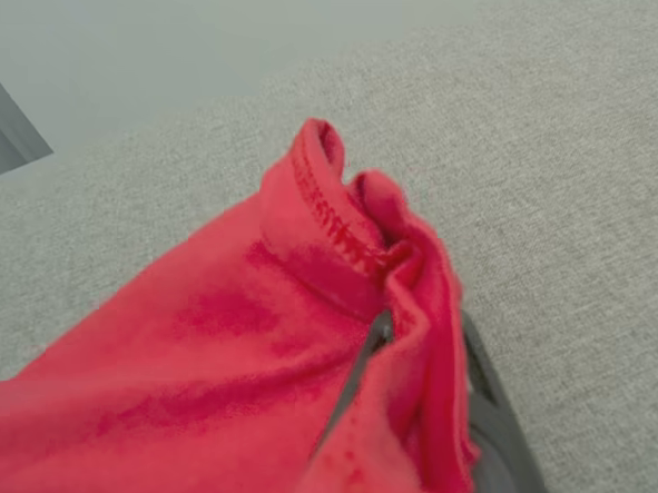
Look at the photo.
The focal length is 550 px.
Prompt: How far does the surface at <8, 23> lie from the point of view of this shot? In millimetres, please.
Response: 552 millimetres

Prompt: Please report the distance between the lens and the surface at <586, 388>. In millimetres, please.
Response: 129 millimetres

Prompt: Estimate the distance from the camera to the surface at <51, 210>. In millimetres, please.
Response: 269 millimetres

Prompt: Judge whether the surface at <253, 163> lies more than 100 millimetres away from the camera. True or false?
Response: true

Prompt: camera to the surface at <614, 107> distance pls
In millimetres, please.
Response: 210 millimetres

Prompt: Is the surface at <116, 218> less than 200 millimetres away from where the picture was taken? True or false?
Response: false

Prompt: Is the surface at <544, 219> nearer than 100 millimetres to the camera or not? True or false?
Response: false

